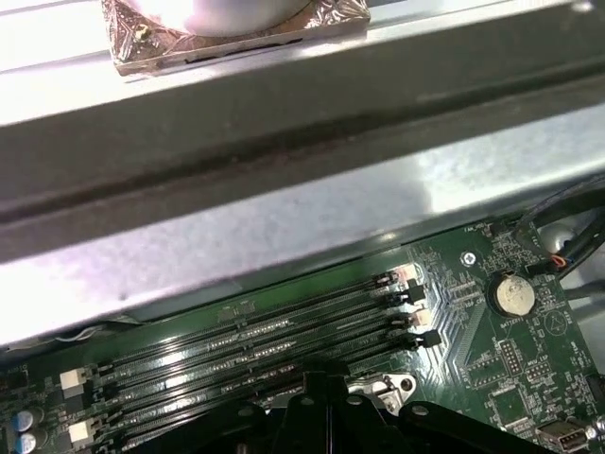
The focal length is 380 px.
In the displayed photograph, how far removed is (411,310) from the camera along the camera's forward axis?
0.571 feet

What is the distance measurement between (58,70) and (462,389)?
0.948ft

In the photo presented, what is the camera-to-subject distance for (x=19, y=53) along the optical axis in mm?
226

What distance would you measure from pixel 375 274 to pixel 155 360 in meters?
0.111

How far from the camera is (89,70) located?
0.226 metres

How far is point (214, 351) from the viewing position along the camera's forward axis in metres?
0.173

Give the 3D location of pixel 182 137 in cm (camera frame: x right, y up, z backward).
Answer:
(-1.1, 0.9, -3.4)

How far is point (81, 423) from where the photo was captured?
14.7 cm

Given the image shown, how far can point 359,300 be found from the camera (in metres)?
0.182

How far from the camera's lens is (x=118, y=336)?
0.561 feet

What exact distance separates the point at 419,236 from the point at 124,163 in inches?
6.85

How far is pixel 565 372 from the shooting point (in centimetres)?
18.6

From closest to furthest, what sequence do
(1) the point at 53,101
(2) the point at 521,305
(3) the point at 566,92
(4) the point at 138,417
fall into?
(3) the point at 566,92, (4) the point at 138,417, (2) the point at 521,305, (1) the point at 53,101

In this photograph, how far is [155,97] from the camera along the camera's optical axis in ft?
0.114

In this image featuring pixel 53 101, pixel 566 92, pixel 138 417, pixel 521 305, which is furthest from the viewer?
pixel 53 101

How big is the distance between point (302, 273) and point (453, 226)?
81 millimetres

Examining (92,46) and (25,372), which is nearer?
(25,372)

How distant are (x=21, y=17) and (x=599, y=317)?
15.25 inches

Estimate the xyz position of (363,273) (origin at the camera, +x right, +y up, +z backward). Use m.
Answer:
(0.031, -0.020, -0.185)

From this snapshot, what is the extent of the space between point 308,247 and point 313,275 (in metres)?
0.151

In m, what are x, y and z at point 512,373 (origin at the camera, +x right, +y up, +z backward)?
(0.105, -0.069, -0.183)

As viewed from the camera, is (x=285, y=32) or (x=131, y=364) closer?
(x=131, y=364)
